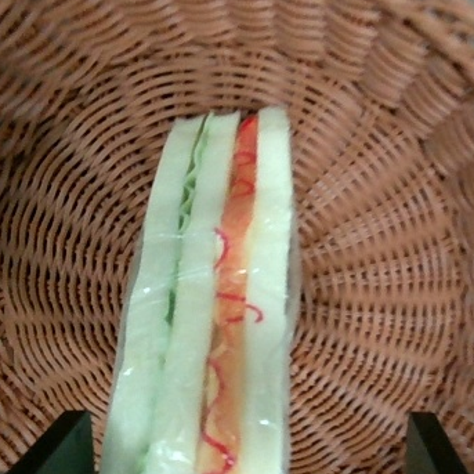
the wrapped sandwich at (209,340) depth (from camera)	155 millimetres
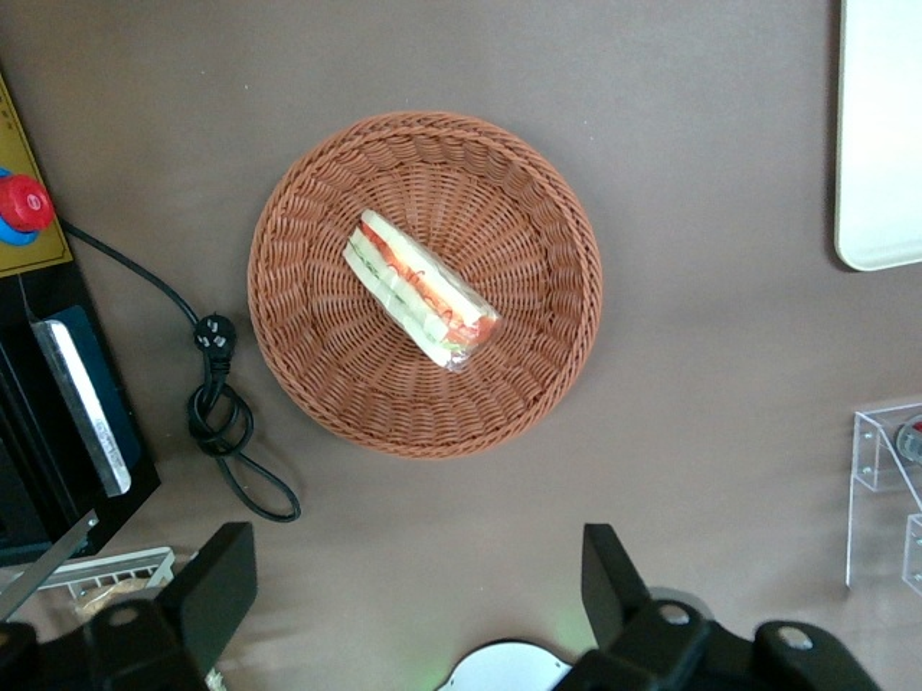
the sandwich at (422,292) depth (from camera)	415 millimetres
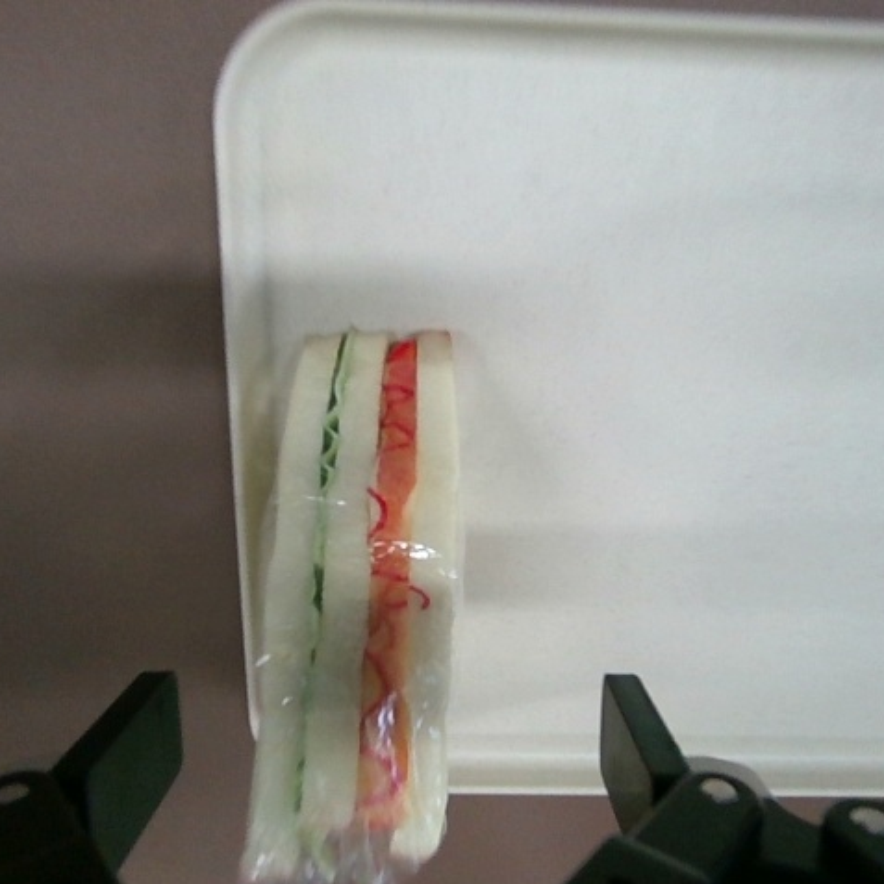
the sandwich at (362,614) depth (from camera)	179 millimetres
